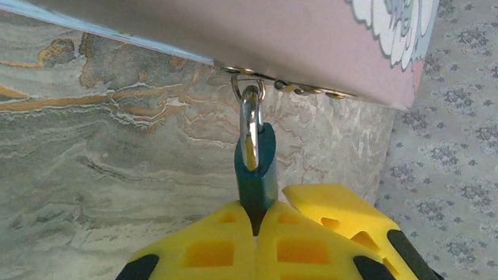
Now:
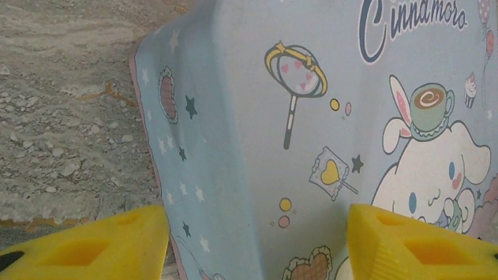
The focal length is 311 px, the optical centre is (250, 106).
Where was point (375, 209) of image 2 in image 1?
moved
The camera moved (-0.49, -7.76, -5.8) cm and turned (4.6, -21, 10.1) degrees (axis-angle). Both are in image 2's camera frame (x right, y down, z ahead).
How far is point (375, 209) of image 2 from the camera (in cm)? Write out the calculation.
Same point in image 1: it moved, so can't triangulate
Estimated depth ≈ 8.5 cm
